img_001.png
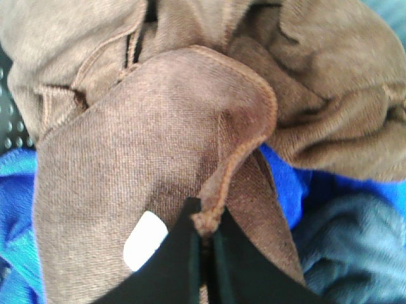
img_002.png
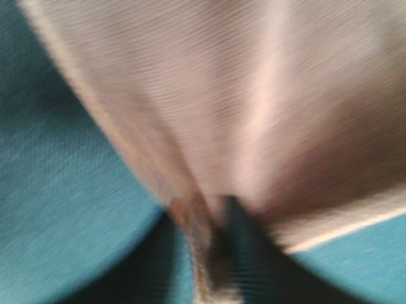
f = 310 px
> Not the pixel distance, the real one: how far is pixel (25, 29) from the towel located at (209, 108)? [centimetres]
6.8 centimeters
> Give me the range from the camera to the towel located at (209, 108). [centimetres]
11.6 centimeters
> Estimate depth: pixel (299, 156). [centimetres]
13.3 centimeters
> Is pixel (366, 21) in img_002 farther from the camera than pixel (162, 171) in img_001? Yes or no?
No
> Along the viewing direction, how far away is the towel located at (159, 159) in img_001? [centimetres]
15.1 centimeters
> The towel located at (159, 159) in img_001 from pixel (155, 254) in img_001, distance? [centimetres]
7.5 centimeters
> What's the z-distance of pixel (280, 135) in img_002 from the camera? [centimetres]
12.7 centimeters
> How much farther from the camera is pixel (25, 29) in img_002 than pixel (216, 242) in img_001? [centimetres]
2.2 centimeters
